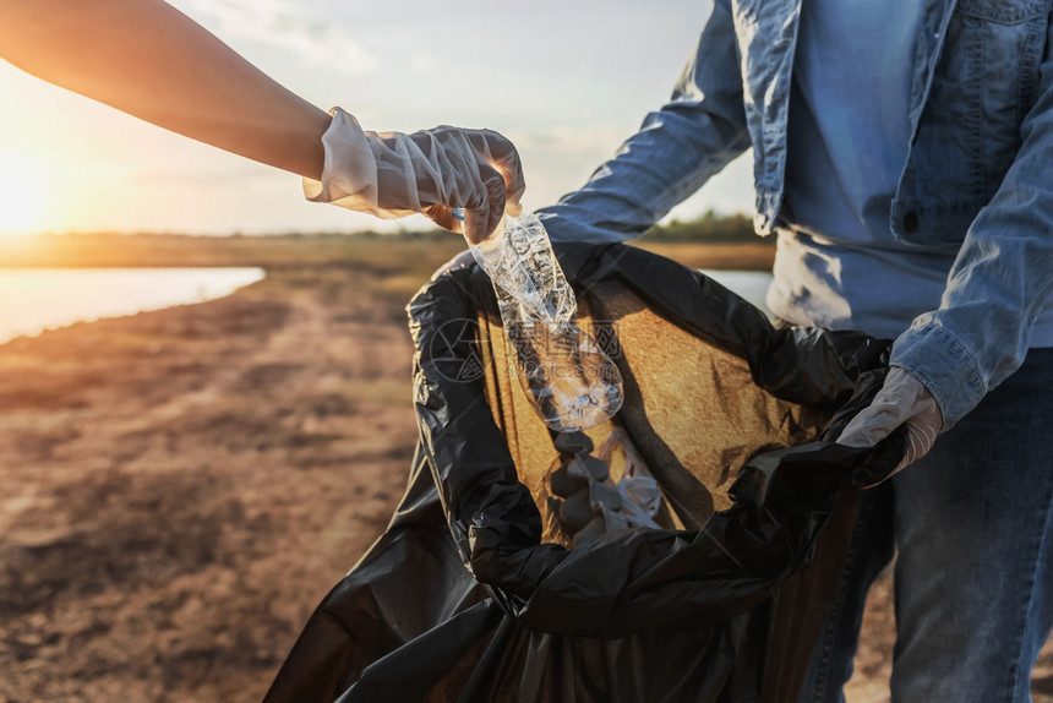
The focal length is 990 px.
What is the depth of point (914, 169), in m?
0.820
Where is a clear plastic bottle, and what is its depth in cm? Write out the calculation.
Position in the image: (547, 330)
Opposite edges: (503, 222), (592, 425)
Size in pixels = sqrt((592 - 503)^2 + (425 - 222)^2) = 222 px
Actual size: about 20.0 cm
Depth = focal length * actual size / size in pixels = 990 * 20.0 / 222 = 89.2 cm
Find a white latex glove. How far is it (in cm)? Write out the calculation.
Position in the image: (421, 174)
Opposite edges: (304, 179), (524, 186)
Size in pixels = sqrt((524 - 304)^2 + (186 - 179)^2) = 220 px
Actual size: about 16.2 cm
Depth = focal length * actual size / size in pixels = 990 * 16.2 / 220 = 72.9 cm
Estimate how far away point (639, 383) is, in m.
0.940
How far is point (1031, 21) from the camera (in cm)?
77.1
